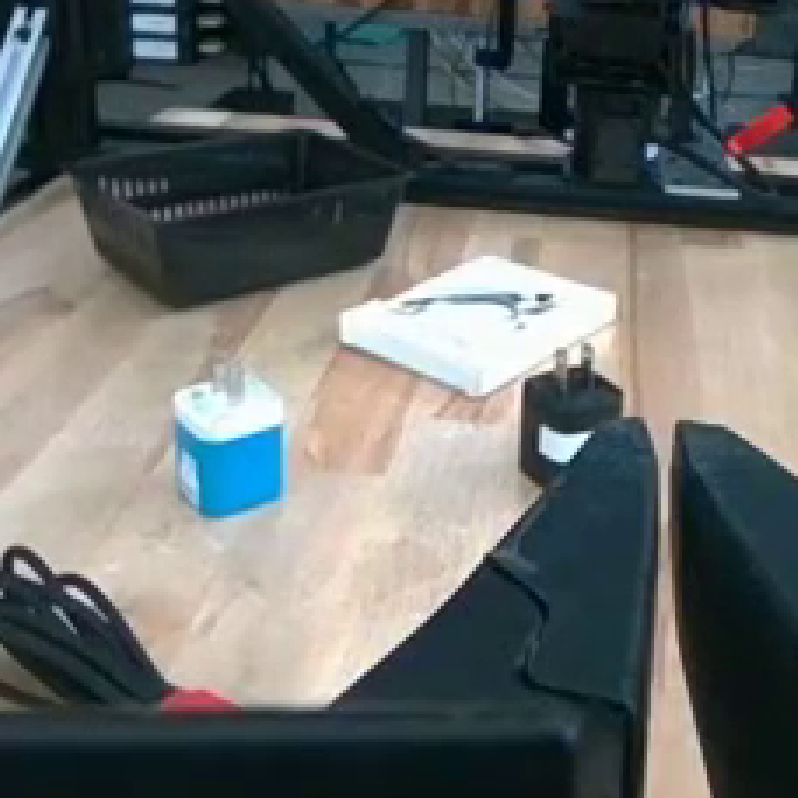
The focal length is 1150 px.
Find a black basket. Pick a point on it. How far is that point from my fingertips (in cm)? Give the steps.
Where the fingertips would meet: pixel (684, 476), depth ≈ 10.9 cm
Black basket: pixel (225, 218), depth ≈ 56.8 cm
Forward = object depth − fingertip depth = 56.8 − 10.9 = 45.9 cm
Right of the fingertips ≈ -18.4 cm
Down from the fingertips ≈ -5.0 cm
Total distance = √(forward² + right² + down²) = √(45.9² + (-18.4)² + (-5.0)²) = 49.7 cm
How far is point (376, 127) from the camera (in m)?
0.760
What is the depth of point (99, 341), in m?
0.526
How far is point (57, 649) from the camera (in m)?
0.302
